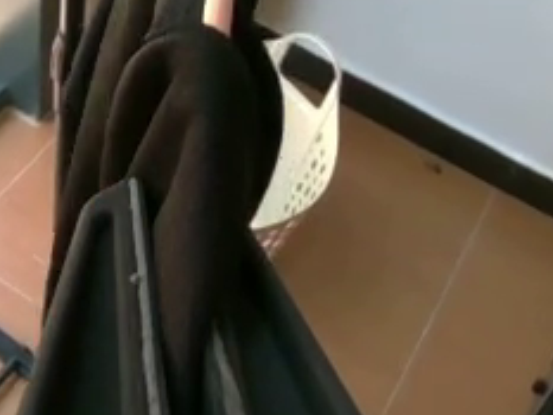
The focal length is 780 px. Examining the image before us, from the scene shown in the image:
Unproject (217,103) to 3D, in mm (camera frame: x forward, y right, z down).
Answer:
(120, -10, -16)

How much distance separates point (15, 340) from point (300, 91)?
699 millimetres

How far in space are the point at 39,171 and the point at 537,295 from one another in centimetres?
101.7

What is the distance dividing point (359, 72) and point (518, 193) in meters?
0.412

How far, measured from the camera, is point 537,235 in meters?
1.710

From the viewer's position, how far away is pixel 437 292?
158.1cm

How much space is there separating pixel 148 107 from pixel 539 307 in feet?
5.166

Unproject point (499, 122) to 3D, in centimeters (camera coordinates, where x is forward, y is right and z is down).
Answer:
(165.0, 42.4, -16.6)

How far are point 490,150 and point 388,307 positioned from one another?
15.97 inches

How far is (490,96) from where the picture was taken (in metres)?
1.620

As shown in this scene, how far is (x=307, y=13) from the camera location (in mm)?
1664

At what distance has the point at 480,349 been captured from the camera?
1526mm

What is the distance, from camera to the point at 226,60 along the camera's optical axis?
4.92 inches

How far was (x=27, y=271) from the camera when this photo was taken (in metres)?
1.411

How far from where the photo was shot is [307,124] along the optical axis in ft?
4.615

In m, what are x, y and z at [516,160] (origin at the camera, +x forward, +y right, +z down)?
(1.691, 0.467, -0.092)

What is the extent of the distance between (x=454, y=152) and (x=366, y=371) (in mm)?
542

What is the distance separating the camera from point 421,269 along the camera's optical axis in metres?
1.606
